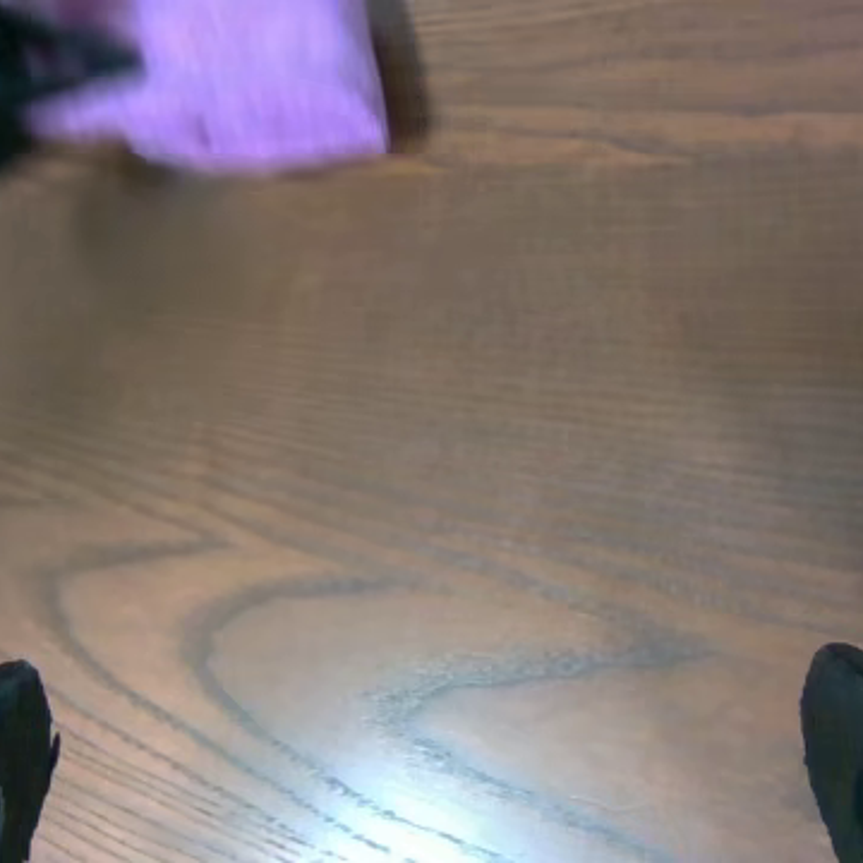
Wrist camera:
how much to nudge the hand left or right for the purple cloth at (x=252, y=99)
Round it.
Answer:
Left: 3in.
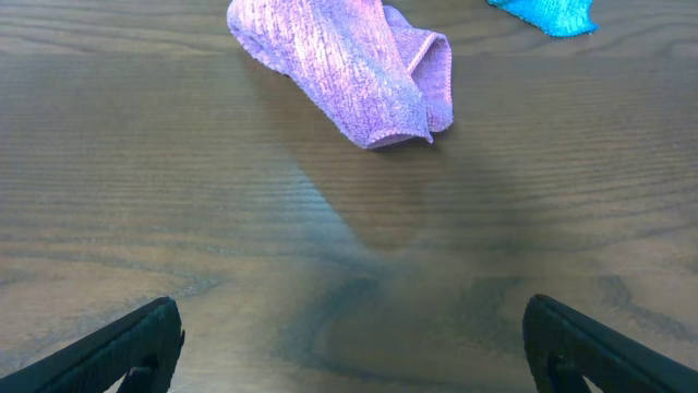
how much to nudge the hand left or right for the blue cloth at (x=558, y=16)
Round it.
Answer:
Right: 7in.
